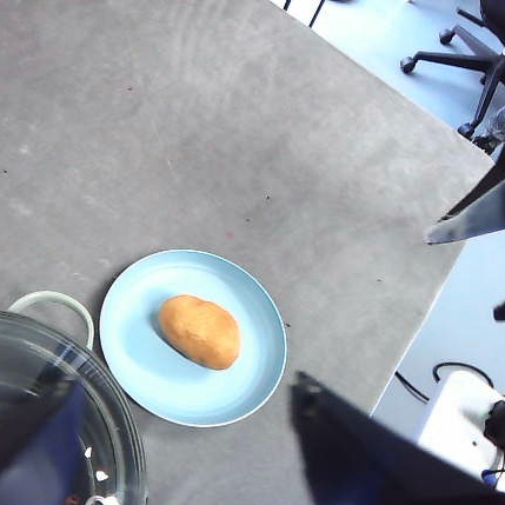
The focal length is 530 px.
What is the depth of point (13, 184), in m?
0.616
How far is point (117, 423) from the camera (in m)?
0.384
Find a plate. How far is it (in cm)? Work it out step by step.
Position in the image: (144, 365)
Endpoints: (117, 277), (266, 397)
Size in pixels = sqrt((266 - 117)^2 + (397 - 277)^2) = 191 px
Real size: about 20.0 cm
Distance from the camera = focal length * real size / size in pixels = 530 * 20.0 / 191 = 55.5 cm
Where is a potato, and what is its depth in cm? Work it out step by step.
Position in the image: (199, 331)
Endpoints: (162, 306), (239, 353)
Size in pixels = sqrt((239 - 162)^2 + (353 - 306)^2) = 90 px
Real size: about 9.1 cm
Distance from the camera = focal length * real size / size in pixels = 530 * 9.1 / 90 = 53.6 cm
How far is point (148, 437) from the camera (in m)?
0.510
